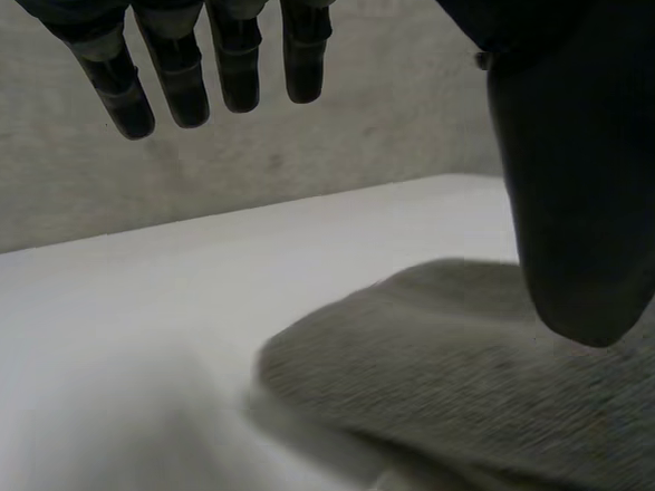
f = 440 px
In the real scene, pixel (2, 171) and pixel (206, 133) are separated by 26.6 cm, point to point.
The camera sees pixel (206, 133) at a depth of 66.4 cm.
Looking through the camera, pixel (10, 204) is about 54.4 cm away.
The camera is separated from pixel (103, 126) by 58.3 cm.
Looking through the camera, pixel (220, 169) is about 68.9 cm away.
